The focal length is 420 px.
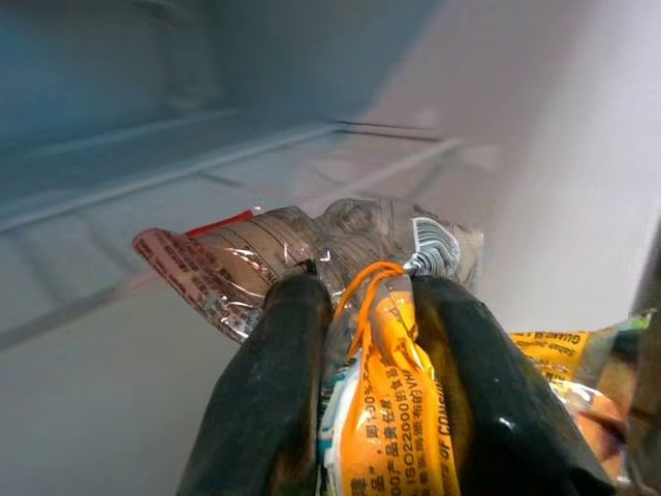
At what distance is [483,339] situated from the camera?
70mm

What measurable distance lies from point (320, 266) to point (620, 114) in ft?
0.68

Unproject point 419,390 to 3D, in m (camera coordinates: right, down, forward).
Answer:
(0.014, 0.023, 0.070)

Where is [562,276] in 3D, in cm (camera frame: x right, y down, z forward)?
(14.5, 1.7, 27.0)

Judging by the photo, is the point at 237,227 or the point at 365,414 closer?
the point at 365,414

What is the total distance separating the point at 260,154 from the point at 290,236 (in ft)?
0.70

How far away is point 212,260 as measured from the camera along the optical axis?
0.10 meters

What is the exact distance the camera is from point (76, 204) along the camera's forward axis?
0.23 metres

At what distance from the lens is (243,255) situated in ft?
0.32

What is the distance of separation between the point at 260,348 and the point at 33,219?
0.659 ft

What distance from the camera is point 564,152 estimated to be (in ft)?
0.80

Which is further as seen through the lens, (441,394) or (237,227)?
(237,227)

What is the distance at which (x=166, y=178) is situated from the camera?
0.854 ft

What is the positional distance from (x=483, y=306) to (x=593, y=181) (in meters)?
0.20

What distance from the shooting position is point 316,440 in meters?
0.07

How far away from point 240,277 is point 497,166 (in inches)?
8.84

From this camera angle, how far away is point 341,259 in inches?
4.04

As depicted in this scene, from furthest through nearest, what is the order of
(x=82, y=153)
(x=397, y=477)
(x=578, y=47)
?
(x=82, y=153), (x=578, y=47), (x=397, y=477)

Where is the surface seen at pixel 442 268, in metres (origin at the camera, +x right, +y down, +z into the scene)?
(0.027, 0.005, 0.107)

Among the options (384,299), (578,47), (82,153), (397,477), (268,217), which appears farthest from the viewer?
(82,153)

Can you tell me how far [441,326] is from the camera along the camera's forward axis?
0.08 metres

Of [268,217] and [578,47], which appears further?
[578,47]
